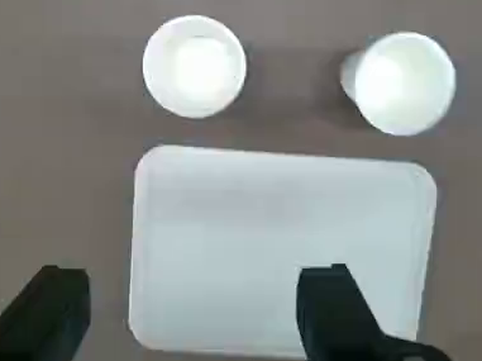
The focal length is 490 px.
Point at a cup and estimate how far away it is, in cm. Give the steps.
Position in the image: (399, 81)
Edge pixels: (378, 39), (427, 130)
Apparent span = sqrt((427 - 378)^2 + (130 - 39)^2) = 103 px
Physical span ≈ 8.2 cm
Depth = focal length * physical span / apparent span = 490 * 8.2 / 103 = 39.0 cm
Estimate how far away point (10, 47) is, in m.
0.481
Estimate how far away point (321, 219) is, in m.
0.502
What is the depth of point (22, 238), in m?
0.506
